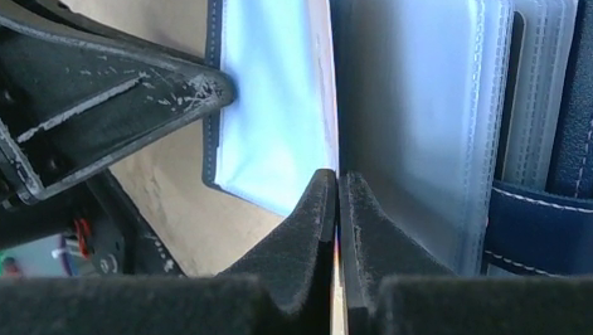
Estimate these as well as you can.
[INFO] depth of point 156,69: 20.6 cm
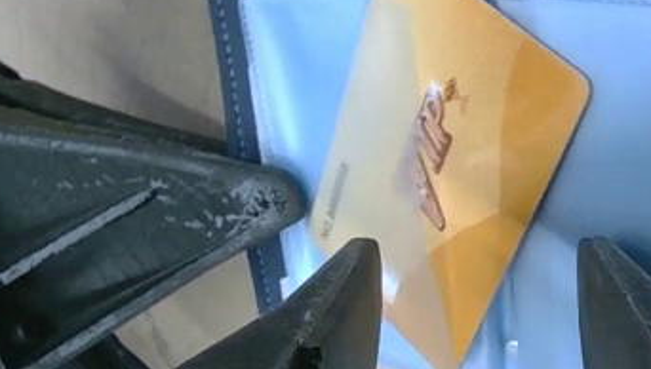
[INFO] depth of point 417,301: 18.6 cm
